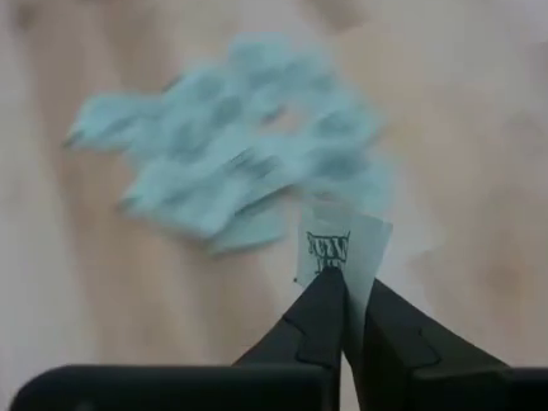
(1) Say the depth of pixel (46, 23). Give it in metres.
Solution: Depth: 0.28 m.
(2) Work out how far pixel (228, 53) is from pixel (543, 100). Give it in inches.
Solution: Approximately 8 in.
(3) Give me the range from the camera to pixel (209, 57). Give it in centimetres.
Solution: 26 cm.
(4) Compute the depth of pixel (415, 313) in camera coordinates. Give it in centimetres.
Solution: Around 8 cm.
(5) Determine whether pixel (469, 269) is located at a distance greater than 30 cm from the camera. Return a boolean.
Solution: False
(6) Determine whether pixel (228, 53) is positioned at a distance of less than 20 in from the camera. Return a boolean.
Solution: True
